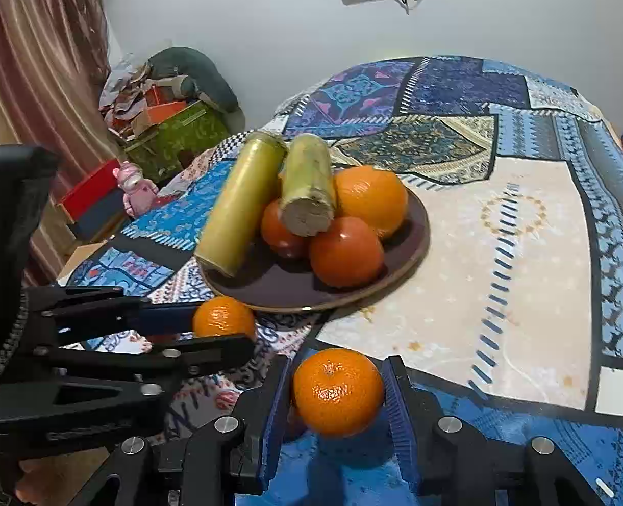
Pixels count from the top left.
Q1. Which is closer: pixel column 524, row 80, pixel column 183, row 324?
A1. Of the two, pixel column 524, row 80 and pixel column 183, row 324, the one nearest the camera is pixel column 183, row 324.

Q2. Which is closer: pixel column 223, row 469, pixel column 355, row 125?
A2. Of the two, pixel column 223, row 469 and pixel column 355, row 125, the one nearest the camera is pixel column 223, row 469.

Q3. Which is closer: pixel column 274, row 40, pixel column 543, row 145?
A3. Of the two, pixel column 274, row 40 and pixel column 543, row 145, the one nearest the camera is pixel column 543, row 145.

